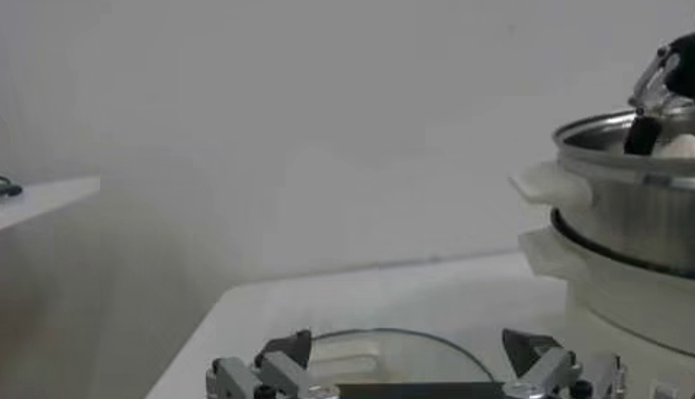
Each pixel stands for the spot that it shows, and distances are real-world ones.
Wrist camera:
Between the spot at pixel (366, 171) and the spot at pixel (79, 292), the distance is 504 mm.
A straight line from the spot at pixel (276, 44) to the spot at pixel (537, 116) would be 382 mm long.
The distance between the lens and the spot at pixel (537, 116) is 679 mm.
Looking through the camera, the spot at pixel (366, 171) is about 715 mm away.
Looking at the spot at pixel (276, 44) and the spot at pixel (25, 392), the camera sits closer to the spot at pixel (276, 44).
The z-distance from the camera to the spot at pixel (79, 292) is 789 mm.
